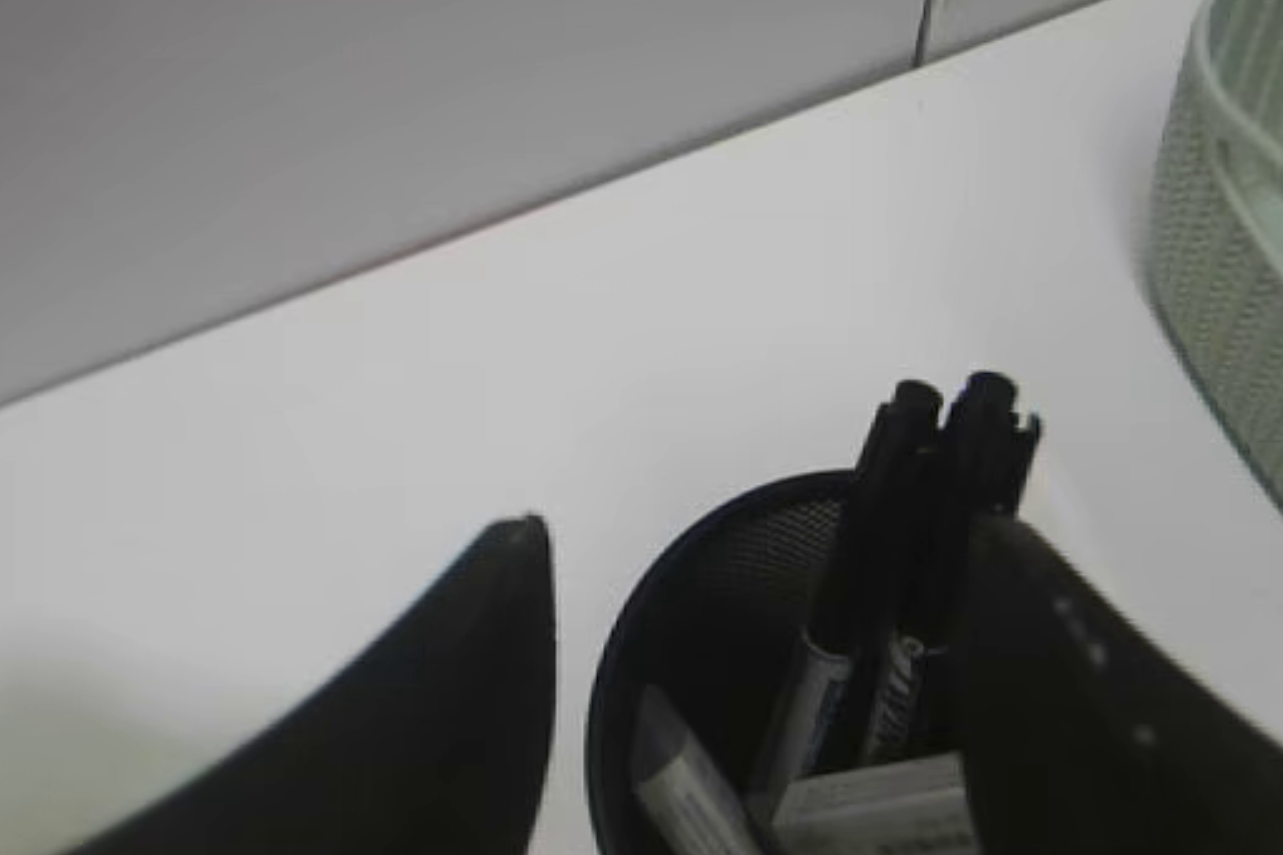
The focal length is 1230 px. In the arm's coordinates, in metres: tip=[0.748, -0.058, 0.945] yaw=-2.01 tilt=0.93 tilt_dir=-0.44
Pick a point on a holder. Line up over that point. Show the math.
Holder: pixel (680, 652)
Spot straight below the gripper: (743, 800)
Gap right in the picture ≈ -0.011 m
Gap up in the picture ≈ 0.020 m
Picture right, in the arm's axes = (cos(yaw), sin(yaw)) = (cos(-2.01), sin(-2.01)) = (-0.425, -0.905)
Picture up, in the arm's axes = (-sin(yaw), cos(yaw)) = (0.905, -0.425)
Move = gap right × picture right + gap up × picture up = -0.011 × (-0.425, -0.905) + 0.020 × (0.905, -0.425) = (0.023, 0.001) m
Goal = tip + move = (0.748, -0.058) + (0.023, 0.001) = (0.771, -0.057) m
Distance to move = √(0.023² + 0.001²) = 0.023 m
Lined up to begin with (within 0.02 m)? 0.023 ≥ 0.02, so no
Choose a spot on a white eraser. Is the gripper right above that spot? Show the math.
White eraser: pixel (871, 813)
Spot straight below the gripper: (743, 800)
Gap right in the picture ≈ 0.020 m
Gap up in the picture ≈ -0.002 m
Picture right, in the arm's axes = (cos(yaw), sin(yaw)) = (cos(-2.01), sin(-2.01)) = (-0.425, -0.905)
Picture up, in the arm's axes = (-sin(yaw), cos(yaw)) = (0.905, -0.425)
Move = gap right × picture right + gap up × picture up = 0.020 × (-0.425, -0.905) + (-0.002) × (0.905, -0.425) = (-0.010, -0.017) m
Goal = tip + move = (0.748, -0.058) + (-0.010, -0.017) = (0.738, -0.075) m
Distance to move = √((-0.010)² + (-0.017)²) = 0.01972 m
Lined up (within 0.02 m)? 0.01972 < 0.02, so yes
